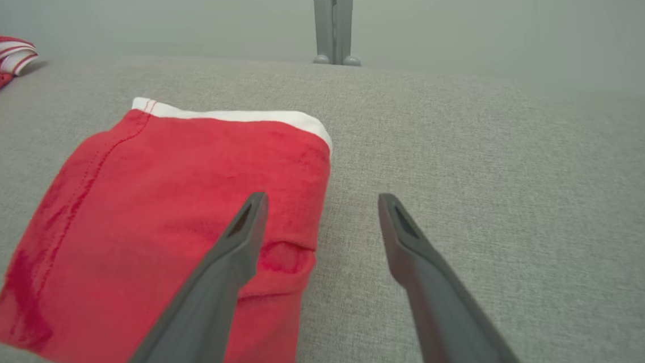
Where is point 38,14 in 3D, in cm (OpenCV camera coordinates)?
(-74.7, -44.1, 66.1)

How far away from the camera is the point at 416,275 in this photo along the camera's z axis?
7.5 centimetres

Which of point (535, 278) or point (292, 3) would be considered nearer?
point (535, 278)

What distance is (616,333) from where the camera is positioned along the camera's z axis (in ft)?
0.487

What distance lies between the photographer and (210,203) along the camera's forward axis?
0.127m

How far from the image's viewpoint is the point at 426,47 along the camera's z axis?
0.575m

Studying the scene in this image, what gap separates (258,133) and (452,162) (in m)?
0.162

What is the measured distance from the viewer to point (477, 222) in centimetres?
19.1

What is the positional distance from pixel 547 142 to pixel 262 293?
265 millimetres

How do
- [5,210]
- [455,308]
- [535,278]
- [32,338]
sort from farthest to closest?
1. [5,210]
2. [535,278]
3. [32,338]
4. [455,308]

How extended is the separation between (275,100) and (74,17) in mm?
767

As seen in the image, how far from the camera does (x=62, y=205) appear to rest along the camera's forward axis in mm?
143

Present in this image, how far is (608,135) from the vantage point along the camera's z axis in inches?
9.85

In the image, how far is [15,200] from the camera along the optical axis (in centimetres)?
21.7

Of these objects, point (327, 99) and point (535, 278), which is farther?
point (327, 99)

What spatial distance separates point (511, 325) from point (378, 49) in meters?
0.573

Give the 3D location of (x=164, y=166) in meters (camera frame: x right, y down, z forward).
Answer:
(-0.084, -0.008, 0.144)

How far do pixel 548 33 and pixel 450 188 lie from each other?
527mm

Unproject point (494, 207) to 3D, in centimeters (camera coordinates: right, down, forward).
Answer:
(12.1, 1.8, 19.9)

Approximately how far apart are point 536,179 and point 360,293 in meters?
0.163

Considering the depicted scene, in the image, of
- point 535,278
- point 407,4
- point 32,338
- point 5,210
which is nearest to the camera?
point 32,338

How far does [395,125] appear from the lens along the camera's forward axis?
0.843 ft
